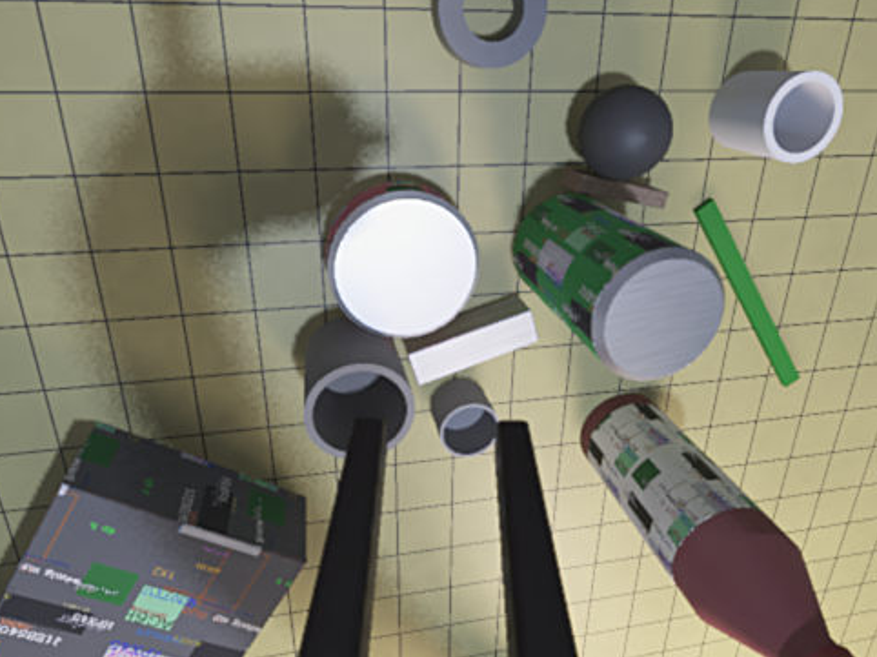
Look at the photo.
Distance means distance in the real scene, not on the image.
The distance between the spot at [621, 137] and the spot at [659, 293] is 95 mm.
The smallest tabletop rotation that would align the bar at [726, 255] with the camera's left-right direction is 54°.
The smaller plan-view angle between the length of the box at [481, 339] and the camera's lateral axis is 17°.
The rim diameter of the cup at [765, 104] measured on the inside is 38 mm.
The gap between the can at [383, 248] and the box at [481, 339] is 12 mm.
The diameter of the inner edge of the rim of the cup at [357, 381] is 51 mm.
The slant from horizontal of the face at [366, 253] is 0°.
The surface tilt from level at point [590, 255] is 90°.
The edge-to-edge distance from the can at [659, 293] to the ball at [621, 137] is 15 mm.
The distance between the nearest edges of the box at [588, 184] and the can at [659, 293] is 4 mm.
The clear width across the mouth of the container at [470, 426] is 35 mm.
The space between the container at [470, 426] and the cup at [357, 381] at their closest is 33 mm.
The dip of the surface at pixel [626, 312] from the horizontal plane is 0°.
